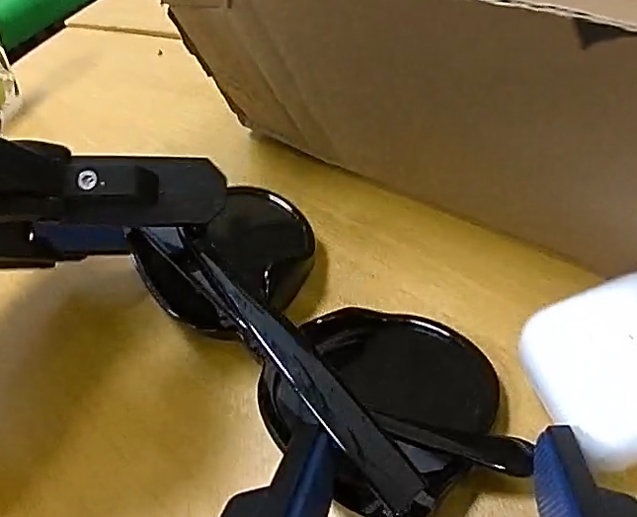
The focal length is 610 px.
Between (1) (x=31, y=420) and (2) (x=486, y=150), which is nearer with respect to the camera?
(2) (x=486, y=150)

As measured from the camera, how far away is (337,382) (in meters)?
0.13

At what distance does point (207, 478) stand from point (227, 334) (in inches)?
1.75

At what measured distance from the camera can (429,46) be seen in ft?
0.42

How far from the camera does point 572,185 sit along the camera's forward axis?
13.0 cm

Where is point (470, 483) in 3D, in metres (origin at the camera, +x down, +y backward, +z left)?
(0.051, -0.127, -0.033)

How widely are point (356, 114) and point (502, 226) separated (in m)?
0.05

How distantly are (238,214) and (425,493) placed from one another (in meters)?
0.11

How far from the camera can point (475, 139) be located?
0.14 meters

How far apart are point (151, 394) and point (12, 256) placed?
0.238 feet

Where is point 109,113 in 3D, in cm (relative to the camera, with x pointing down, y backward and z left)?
(-8.3, -33.3, 12.4)

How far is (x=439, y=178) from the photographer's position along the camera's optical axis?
0.17m

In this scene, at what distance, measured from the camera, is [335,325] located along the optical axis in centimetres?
16.1

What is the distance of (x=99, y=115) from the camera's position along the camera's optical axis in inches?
13.30

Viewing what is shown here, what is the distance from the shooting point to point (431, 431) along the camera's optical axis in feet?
0.42

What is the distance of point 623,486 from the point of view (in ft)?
0.37

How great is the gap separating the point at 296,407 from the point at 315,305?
0.04m

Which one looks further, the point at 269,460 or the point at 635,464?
the point at 269,460

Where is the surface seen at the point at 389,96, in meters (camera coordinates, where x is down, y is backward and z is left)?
(-0.042, -0.154, -0.018)

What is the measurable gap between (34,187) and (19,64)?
1.515 feet

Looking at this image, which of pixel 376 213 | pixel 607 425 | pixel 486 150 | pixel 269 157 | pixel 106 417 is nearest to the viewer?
pixel 607 425

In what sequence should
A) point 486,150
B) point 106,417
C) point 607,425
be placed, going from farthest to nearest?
point 106,417
point 486,150
point 607,425
